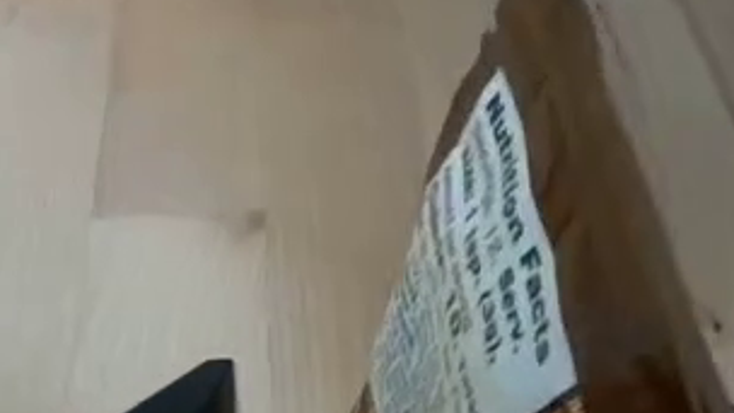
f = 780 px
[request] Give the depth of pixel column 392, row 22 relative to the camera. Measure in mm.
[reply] 265 mm
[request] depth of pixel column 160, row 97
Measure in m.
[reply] 0.240 m
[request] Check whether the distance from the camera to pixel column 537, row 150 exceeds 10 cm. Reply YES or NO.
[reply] NO
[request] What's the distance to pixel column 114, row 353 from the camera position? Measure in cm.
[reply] 18.6 cm
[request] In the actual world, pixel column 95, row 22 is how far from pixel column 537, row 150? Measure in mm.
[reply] 221 mm
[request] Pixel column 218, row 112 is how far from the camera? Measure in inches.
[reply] 9.3 in
